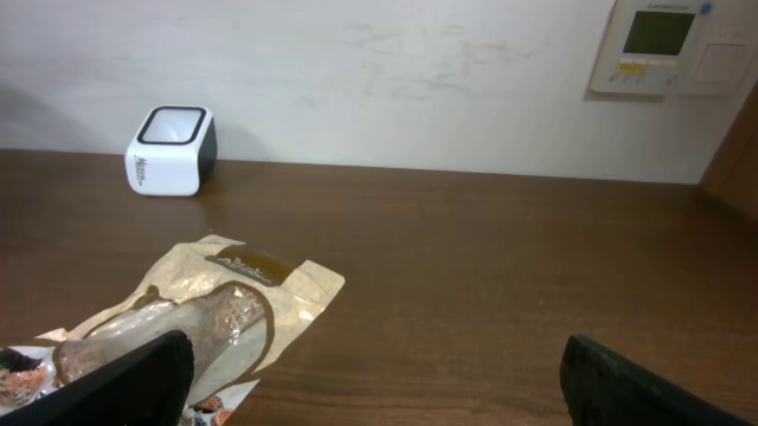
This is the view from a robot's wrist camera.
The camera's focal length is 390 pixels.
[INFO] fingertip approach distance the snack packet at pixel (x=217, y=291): 18.1 cm
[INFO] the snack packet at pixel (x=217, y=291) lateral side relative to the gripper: left
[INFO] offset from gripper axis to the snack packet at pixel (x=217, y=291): 12.8 cm to the left, 11.5 cm down
